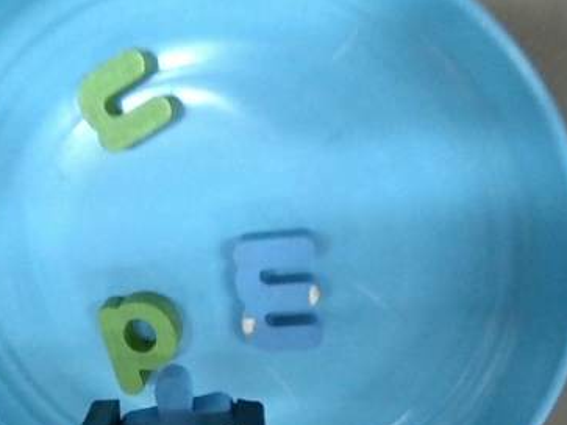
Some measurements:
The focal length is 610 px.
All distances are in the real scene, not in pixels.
> Tell me how far it is between the spot at (564, 242) and the spot at (25, 357).
around 16.6 cm
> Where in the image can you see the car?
I don't see any car in this image.
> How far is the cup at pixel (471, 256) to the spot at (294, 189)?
I can't tell, because I don't see any cup.
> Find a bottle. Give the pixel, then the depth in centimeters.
I don't see any bottle in this image.
> What distance separates the spot at (21, 422) from the camera?
around 19.6 cm
> Can you see the blue plate?
yes
